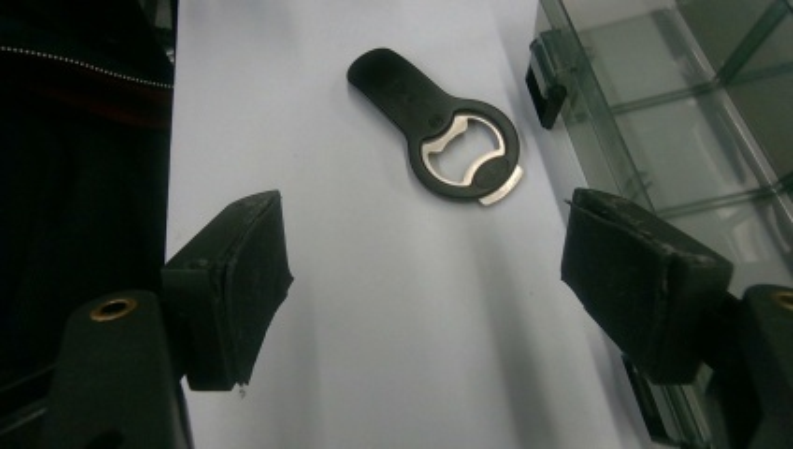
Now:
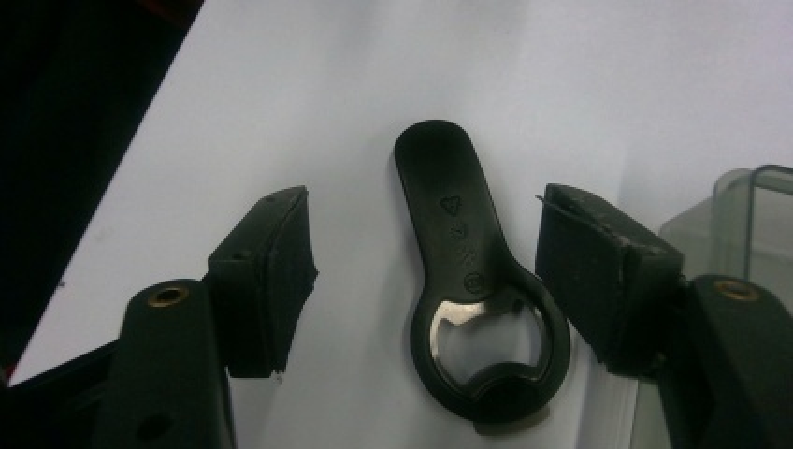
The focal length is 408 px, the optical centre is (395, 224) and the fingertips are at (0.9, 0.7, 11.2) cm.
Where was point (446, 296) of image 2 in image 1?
[422, 138]
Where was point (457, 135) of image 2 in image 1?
[385, 53]
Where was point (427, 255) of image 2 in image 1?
[399, 121]
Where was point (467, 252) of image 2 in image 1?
[422, 106]
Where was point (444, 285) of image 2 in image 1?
[418, 132]
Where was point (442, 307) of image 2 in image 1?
[424, 147]
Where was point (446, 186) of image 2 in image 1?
[390, 80]
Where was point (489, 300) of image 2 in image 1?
[450, 129]
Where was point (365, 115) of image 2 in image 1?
[320, 76]
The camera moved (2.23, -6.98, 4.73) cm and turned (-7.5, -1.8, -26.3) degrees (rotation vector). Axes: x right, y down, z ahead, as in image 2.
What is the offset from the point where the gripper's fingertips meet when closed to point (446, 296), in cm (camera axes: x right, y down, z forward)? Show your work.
In image 1: (422, 138)
Lens distortion: small
Corrected for the turn = (422, 138) rotated by (7.5, 1.8, 26.3) degrees = (485, 107)
Parallax in y = 107 - 296 = -189 px
Pixels from centre = 107 - 224 = -117 px
Depth = (focal length * move down - pixels from centre * move ahead) / parallax = (408 * (-6.98) - (-117) * 4.73) / (-189) = (-2847.84 - (-553.41)) / (-189) = -2294.43 / (-189) = 12.1 cm
Right of the camera = (x - centre x) * depth / focal length = (446 - 395) * 12.1 / 408 = 1.5 cm
Down from the camera = (y - centre y) * depth / focal length = (296 - 224) * 12.1 / 408 = 2.1 cm
From the fingertips = (right, down, depth) - fingertips = (1.5, 2.1, 12.1) - (0.9, 0.7, 11.2) = (0.6, 1.4, 0.9) cm
Between the fingers? maybe
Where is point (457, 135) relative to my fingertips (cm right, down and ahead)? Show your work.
In image 1: (385, 53)
Lens distortion: small
Corrected for the turn = (385, 53) rotated by (7.5, 1.8, 26.3) degrees = (492, 5)
Parallax in y = 5 - 135 = -130 px
Pixels from centre = 5 - 224 = -219 px
Depth = (focal length * move down - pixels from centre * move ahead) / parallax = (408 * (-6.98) - (-219) * 4.73) / (-130) = (-2847.84 - (-1035.87)) / (-130) = -1811.97 / (-130) = 13.9 cm
Right of the camera = (x - centre x) * depth / focal length = (457 - 395) * 13.9 / 408 = 2.1 cm
Down from the camera = (y - centre y) * depth / focal length = (135 - 224) * 13.9 / 408 = -3.0 cm
From the fingertips = (right, down, depth) - fingertips = (2.1, -3.0, 13.9) - (0.9, 0.7, 11.2) = (1.2, -3.7, 2.7) cm
Between the fingers? no
